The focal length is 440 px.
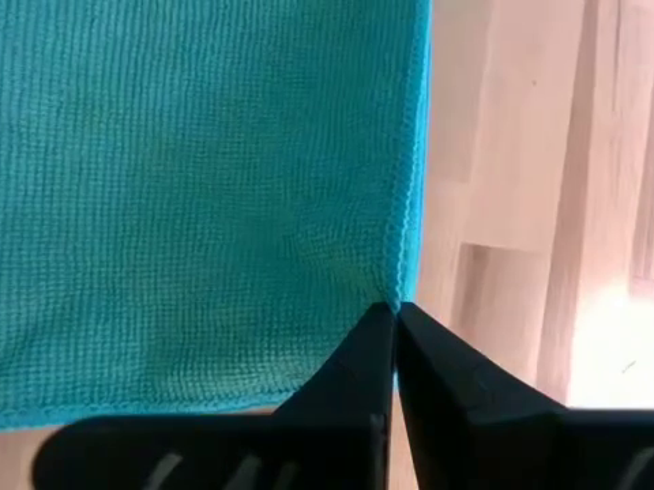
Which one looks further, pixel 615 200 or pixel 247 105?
pixel 615 200

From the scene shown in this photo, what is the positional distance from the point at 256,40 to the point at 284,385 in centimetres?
10.4

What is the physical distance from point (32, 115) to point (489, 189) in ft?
0.485

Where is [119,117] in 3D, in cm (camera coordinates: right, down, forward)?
(-5.8, -3.5, 12.5)

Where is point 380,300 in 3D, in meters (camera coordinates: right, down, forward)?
(0.015, 0.015, 0.122)

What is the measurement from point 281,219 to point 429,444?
0.081 m

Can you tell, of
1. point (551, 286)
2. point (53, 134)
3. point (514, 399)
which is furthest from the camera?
point (551, 286)

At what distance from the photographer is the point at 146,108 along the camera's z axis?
0.127 m

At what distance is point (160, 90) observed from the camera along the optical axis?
5.03 inches

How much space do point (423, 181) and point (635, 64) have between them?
0.380 feet

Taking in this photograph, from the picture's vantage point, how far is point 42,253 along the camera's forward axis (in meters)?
0.121

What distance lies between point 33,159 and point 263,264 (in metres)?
0.067

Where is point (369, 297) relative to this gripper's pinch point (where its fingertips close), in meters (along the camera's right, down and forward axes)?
(-0.004, -0.004, 0.016)

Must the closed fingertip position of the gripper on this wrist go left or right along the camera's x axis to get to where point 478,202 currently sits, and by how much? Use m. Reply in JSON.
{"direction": "right", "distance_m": 0.042}

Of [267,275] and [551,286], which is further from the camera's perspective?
[551,286]

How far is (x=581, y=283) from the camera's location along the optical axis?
180 millimetres

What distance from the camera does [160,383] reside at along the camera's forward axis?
127 millimetres

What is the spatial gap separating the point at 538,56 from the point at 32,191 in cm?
17.8

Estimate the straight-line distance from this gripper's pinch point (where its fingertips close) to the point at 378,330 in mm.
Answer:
22

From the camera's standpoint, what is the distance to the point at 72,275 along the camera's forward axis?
0.402 ft

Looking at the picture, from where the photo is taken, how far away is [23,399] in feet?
0.391

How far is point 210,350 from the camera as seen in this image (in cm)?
12.9

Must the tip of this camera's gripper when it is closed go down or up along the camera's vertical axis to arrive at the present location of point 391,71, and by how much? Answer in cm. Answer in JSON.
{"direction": "up", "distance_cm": 7.1}

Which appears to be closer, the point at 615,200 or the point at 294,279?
the point at 294,279

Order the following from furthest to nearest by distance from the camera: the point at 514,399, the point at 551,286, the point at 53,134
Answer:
the point at 551,286, the point at 53,134, the point at 514,399

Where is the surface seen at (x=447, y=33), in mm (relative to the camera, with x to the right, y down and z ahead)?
(44, -76, 157)

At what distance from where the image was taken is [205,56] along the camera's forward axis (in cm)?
13.1
